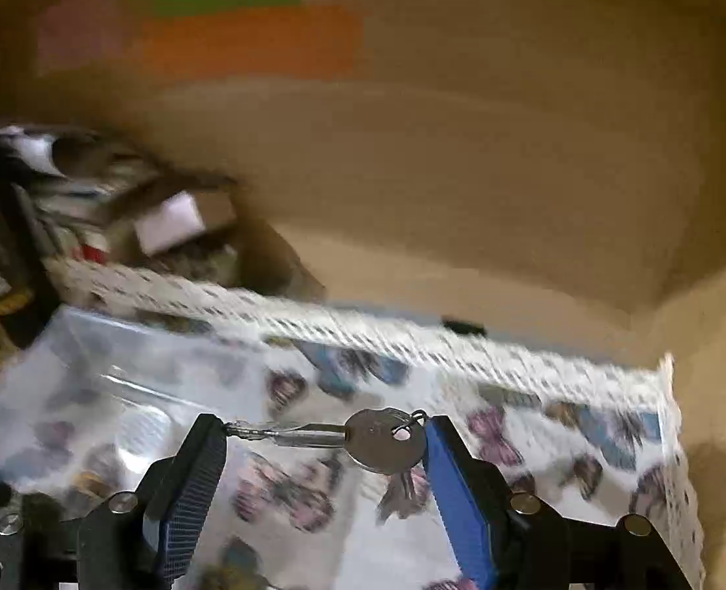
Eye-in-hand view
[INFO] pixel 138,416 z-depth: 8.6 inches.
[INFO] camera-to-pixel 607,165 distance: 10.9 inches.
[INFO] pixel 181,108 depth (from camera): 12.9 inches.
